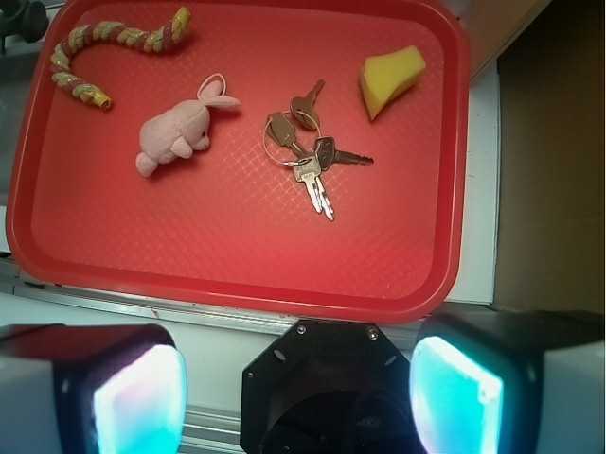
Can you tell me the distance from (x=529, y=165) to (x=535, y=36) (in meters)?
0.11

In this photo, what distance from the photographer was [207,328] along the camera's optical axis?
0.28 m

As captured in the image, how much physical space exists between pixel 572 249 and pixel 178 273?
0.31 metres

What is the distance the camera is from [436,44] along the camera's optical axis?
28.7cm

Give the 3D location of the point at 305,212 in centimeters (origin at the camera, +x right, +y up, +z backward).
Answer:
(1.6, 1.7, -28.0)

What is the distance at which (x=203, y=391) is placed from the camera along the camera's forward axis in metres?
0.28

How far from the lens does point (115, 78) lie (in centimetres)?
29.3

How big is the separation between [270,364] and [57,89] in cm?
33.5

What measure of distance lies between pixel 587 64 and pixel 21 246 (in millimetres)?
481

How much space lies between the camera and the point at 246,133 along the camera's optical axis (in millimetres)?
285

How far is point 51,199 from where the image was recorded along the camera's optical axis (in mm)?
288

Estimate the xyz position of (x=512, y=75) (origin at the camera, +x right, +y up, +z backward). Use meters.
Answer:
(0.206, 0.144, -0.267)

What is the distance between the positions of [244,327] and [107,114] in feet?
0.79

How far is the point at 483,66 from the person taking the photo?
9.94 inches

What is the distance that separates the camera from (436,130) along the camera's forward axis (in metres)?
0.28

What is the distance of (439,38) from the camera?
285 mm

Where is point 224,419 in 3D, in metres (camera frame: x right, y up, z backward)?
(-0.057, -0.170, -0.274)

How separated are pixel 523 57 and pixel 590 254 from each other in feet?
0.60
